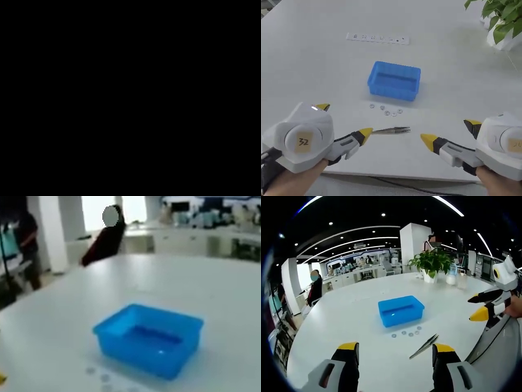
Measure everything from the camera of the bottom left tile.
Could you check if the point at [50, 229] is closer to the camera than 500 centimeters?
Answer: yes
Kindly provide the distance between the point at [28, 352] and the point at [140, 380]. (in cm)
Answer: 28.8 centimeters or so.
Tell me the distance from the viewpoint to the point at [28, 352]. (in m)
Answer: Around 0.423 meters.
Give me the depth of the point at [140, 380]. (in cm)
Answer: I'd say 30.4 centimeters.
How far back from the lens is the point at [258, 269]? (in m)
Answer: Looks like 0.829 meters.
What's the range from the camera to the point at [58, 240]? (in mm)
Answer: Looks like 3898 millimeters.
